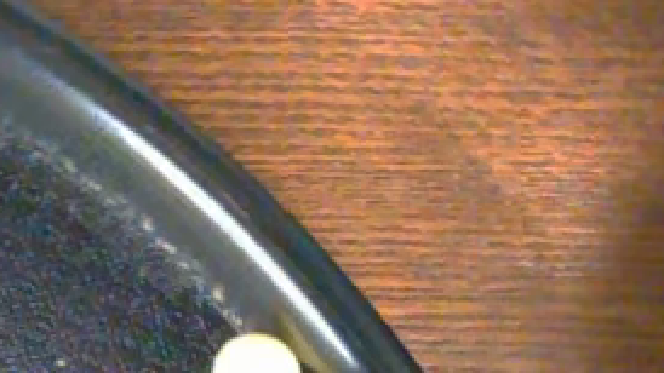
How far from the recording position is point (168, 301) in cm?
11.5

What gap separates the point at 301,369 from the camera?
11.0 centimetres

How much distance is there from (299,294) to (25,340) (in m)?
0.043

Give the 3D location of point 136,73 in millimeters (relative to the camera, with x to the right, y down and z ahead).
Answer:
(-30, -17, 123)

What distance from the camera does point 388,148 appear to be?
0.403 ft

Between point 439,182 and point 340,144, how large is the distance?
0.054 ft

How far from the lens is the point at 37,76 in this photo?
0.350 feet

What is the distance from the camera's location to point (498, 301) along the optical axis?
121 millimetres

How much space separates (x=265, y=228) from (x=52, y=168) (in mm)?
34

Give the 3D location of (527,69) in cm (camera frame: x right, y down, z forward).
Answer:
(3.0, -1.8, 12.4)

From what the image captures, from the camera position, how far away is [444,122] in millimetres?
123

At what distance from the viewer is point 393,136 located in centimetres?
12.3

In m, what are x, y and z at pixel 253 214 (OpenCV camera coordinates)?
(-0.011, 0.004, 0.110)

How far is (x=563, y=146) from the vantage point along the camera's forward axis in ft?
0.404

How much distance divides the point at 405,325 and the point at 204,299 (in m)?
0.031

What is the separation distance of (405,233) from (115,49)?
0.177ft

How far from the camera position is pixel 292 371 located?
4.29 inches

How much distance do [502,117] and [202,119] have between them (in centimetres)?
4.6
